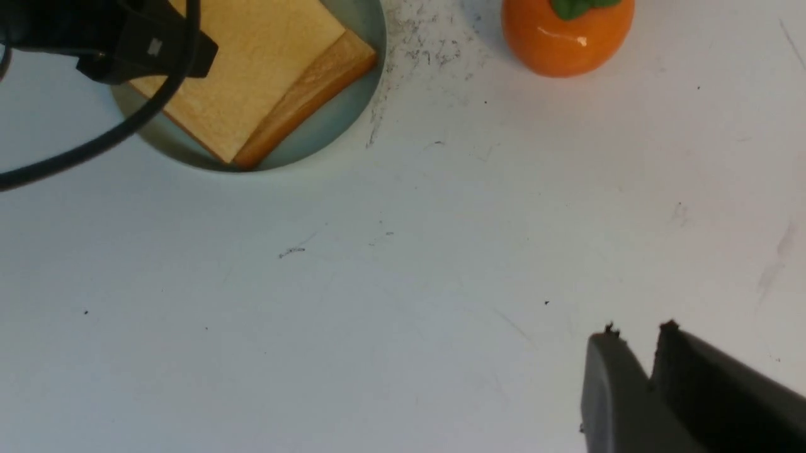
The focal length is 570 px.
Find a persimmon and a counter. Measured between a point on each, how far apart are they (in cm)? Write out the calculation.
Persimmon: at (566, 38), depth ≈ 34.8 cm
Counter: at (403, 284), depth ≈ 36.1 cm
Offset across the image ≈ 18.0 cm
Depth offset = 36.1 - 34.8 = 1.3 cm
Straight-line distance = √(offset across the image² + depth offset²) = √(18.0² + 1.3²) = 18.0 cm
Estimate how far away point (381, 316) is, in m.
0.356
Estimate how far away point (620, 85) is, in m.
0.398
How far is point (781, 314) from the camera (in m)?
0.355
